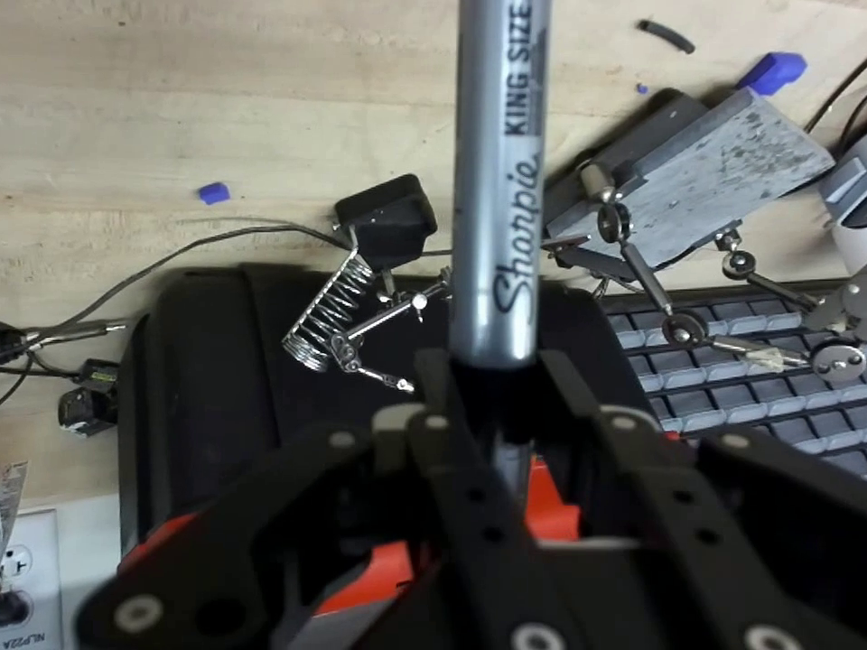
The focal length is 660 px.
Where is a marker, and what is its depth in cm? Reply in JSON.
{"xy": [497, 181], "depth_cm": 15.0}
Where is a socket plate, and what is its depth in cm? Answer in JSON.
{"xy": [38, 587], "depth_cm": 58.6}
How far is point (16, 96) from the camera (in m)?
0.285
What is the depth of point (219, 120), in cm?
32.8
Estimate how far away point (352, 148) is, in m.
0.372
